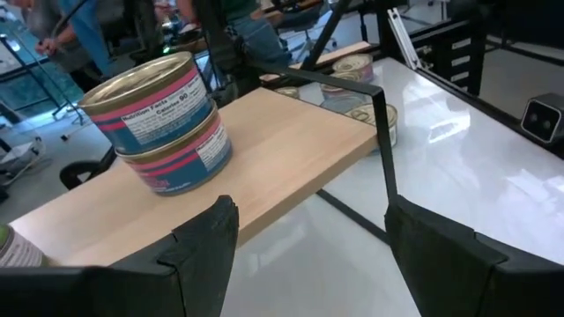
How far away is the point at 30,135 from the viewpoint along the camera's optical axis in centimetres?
414.4

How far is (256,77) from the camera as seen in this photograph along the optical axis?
68.8 centimetres

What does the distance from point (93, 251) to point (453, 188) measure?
1.209 ft

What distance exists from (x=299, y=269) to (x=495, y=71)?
108.53 inches

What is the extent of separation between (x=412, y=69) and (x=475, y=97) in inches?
7.31

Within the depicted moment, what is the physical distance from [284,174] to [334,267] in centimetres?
16.1

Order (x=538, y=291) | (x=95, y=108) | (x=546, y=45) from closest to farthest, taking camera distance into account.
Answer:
(x=538, y=291) < (x=95, y=108) < (x=546, y=45)

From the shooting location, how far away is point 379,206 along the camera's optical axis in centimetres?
35.5

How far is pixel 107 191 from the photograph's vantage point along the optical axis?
259 mm

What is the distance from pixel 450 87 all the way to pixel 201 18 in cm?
51.3

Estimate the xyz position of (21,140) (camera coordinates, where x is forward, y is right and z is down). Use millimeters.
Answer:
(3975, -3710, -298)

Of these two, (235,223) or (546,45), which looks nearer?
(235,223)

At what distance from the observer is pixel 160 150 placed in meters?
0.199

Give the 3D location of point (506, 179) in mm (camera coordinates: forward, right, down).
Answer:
(331, 260, 21)

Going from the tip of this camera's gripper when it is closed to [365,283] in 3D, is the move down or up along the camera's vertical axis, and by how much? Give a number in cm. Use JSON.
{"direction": "down", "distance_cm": 10.3}

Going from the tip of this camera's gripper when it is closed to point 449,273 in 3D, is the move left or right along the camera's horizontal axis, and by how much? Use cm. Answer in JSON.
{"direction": "right", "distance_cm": 3.0}

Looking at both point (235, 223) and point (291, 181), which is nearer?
point (235, 223)

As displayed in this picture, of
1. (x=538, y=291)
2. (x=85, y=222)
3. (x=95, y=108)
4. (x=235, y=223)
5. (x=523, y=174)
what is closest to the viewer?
(x=538, y=291)

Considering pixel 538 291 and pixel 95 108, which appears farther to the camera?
pixel 95 108

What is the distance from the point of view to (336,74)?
61.5 centimetres

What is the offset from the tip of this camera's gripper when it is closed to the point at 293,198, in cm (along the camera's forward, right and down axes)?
(7.5, -0.5, 0.5)

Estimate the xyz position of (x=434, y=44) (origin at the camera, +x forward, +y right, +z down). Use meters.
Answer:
(0.715, 0.377, -0.296)

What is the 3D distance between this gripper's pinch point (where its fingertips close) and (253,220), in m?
0.072

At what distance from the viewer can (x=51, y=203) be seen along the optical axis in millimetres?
274

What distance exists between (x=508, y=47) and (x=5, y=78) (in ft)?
20.596

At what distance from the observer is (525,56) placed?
7.736 ft

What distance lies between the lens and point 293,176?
194 millimetres
